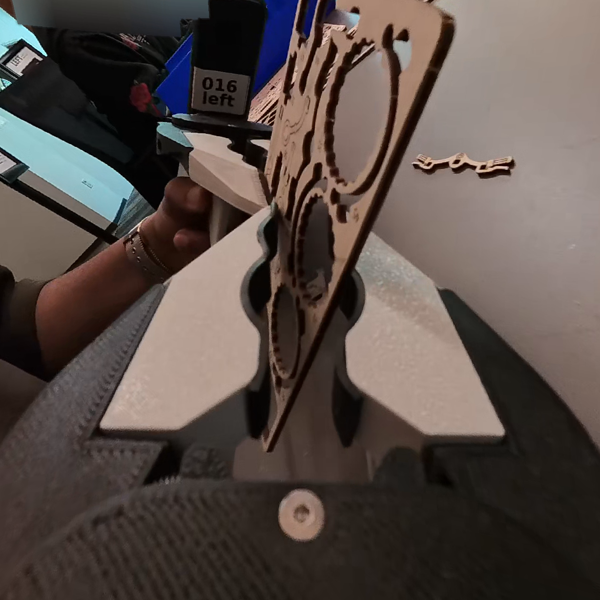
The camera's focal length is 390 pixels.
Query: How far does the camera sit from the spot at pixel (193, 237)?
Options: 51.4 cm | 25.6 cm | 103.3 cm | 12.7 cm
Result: 25.6 cm
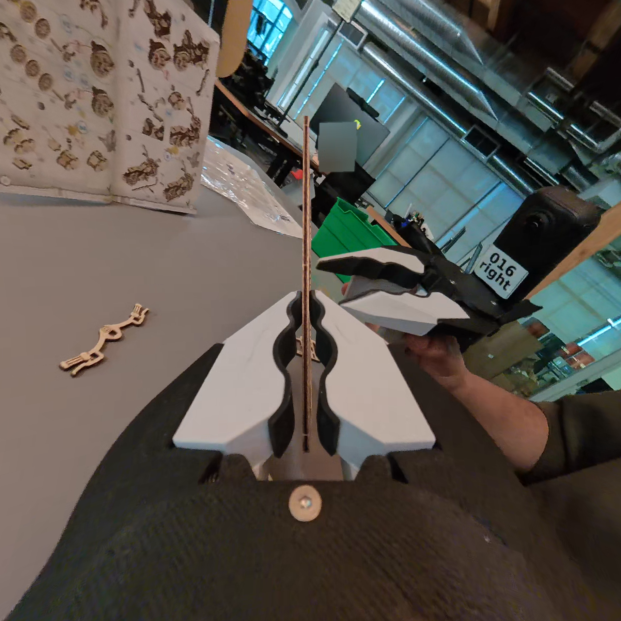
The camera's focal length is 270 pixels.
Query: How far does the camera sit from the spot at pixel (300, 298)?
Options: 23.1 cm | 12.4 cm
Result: 12.4 cm
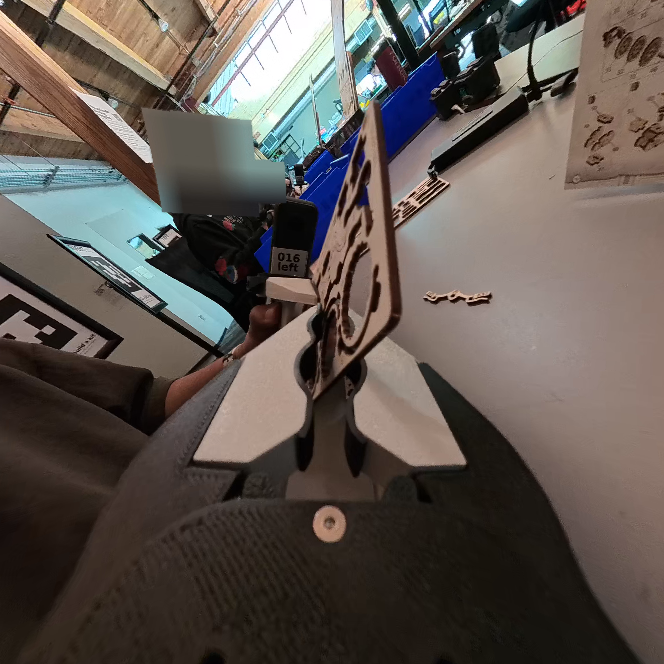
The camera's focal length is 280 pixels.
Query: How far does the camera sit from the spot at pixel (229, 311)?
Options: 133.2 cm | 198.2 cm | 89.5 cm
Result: 133.2 cm
